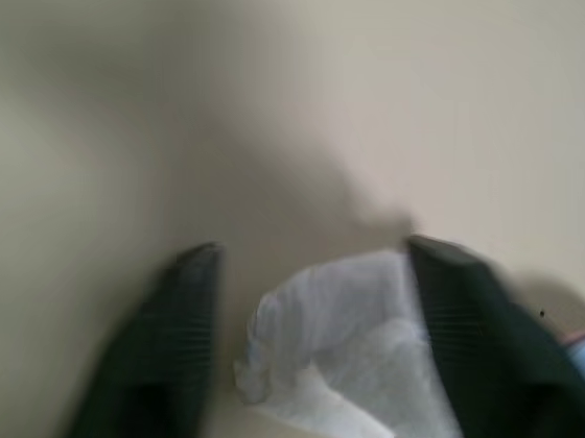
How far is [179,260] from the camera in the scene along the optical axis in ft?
0.299

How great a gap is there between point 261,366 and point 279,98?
7.2cm

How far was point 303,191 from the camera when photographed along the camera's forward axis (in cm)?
11.5

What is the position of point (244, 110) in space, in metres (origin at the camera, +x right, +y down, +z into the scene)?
(-0.013, -0.029, 0.110)

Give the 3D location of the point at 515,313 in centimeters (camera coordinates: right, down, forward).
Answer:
(3.7, 1.6, 7.0)

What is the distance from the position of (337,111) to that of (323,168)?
0.81 inches

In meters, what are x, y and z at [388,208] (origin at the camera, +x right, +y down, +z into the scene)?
(0.030, -0.004, 0.133)

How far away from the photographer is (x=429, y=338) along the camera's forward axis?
0.090 meters

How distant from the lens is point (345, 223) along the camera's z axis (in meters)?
0.121

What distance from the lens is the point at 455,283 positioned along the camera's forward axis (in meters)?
0.079

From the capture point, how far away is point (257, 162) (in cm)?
10.9

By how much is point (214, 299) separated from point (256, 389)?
0.090 ft

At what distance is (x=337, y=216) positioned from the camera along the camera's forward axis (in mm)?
120

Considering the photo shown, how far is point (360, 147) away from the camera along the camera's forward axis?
0.430 ft

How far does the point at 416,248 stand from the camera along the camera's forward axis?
0.094 m

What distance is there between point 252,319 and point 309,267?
0.021 meters
